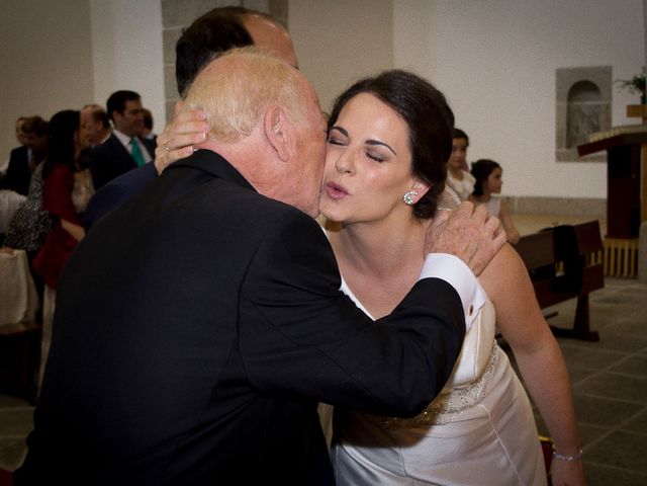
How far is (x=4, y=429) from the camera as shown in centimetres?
462

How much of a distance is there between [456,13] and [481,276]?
12.5 m

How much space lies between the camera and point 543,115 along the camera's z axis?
13.5m

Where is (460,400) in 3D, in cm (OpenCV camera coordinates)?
(34, 39, 212)

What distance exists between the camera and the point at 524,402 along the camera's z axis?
7.57 ft

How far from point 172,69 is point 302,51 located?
259 centimetres

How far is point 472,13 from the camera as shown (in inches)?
542

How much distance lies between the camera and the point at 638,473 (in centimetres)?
385

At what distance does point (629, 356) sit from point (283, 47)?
417 cm

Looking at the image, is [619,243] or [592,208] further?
[592,208]

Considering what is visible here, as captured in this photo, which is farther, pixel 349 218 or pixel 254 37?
pixel 254 37

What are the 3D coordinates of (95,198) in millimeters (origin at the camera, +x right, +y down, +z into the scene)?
(-598, -115, 2244)

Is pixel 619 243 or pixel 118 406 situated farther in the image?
pixel 619 243

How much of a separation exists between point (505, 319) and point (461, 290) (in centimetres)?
63

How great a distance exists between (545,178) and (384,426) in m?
12.0

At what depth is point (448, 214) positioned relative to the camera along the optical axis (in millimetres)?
2098

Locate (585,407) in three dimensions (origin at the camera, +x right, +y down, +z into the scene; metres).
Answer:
(1.46, 0.92, 4.77)

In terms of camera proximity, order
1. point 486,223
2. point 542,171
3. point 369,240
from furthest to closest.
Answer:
point 542,171 > point 369,240 > point 486,223

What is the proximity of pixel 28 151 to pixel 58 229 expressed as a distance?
311cm

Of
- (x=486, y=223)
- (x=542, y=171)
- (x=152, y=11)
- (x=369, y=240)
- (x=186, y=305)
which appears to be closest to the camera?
(x=186, y=305)

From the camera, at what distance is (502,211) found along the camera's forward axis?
6770 millimetres

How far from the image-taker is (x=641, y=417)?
4594mm

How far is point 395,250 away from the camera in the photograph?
222 centimetres
